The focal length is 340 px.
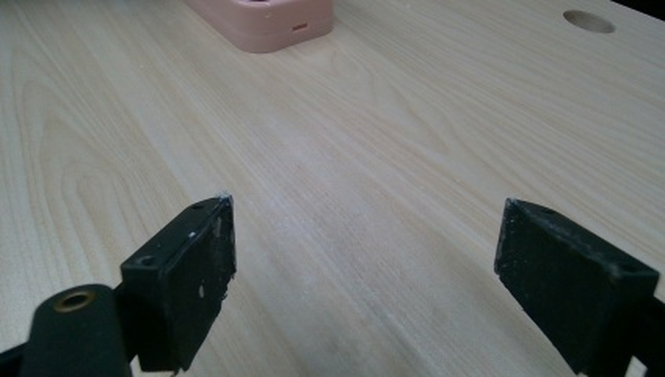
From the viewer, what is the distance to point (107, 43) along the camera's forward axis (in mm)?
234

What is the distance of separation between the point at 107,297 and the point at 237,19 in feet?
0.718

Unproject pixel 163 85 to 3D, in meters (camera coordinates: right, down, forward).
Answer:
(-0.105, -0.064, 0.212)

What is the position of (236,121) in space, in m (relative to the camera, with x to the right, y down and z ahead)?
(-0.055, -0.038, 0.197)

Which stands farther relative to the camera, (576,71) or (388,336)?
(576,71)

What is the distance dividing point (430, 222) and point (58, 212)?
171 mm

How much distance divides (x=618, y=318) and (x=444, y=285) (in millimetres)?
84

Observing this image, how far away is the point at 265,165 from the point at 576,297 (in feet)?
0.466

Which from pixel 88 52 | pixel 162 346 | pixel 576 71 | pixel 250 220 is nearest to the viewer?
pixel 162 346

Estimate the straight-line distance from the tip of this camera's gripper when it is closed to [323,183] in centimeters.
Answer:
6.5

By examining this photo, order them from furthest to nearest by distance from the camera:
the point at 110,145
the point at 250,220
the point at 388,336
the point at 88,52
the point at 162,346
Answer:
the point at 88,52
the point at 110,145
the point at 250,220
the point at 388,336
the point at 162,346

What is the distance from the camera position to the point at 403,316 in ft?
0.448

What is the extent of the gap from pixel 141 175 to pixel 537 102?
251 mm

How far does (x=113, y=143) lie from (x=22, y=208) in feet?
0.159

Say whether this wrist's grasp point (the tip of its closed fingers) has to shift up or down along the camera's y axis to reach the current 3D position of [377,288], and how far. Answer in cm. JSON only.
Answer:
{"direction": "down", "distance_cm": 3.5}

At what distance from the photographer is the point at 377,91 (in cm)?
22.6

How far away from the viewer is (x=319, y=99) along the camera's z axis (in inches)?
8.50

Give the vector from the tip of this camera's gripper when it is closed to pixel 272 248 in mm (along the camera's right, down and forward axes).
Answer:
(-35, 20, 38)

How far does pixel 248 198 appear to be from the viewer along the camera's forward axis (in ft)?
0.543

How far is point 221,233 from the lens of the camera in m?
0.088

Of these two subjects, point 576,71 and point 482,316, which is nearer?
point 482,316

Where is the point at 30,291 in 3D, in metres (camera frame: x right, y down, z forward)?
(-0.116, 0.040, 0.130)

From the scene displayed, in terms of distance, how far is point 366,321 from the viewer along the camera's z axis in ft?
0.440

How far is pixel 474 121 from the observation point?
216 millimetres

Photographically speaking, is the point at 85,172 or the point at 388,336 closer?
the point at 388,336

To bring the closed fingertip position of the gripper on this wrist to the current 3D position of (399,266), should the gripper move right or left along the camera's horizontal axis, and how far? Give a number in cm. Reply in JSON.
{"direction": "right", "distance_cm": 2.1}

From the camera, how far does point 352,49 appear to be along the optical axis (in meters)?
0.257
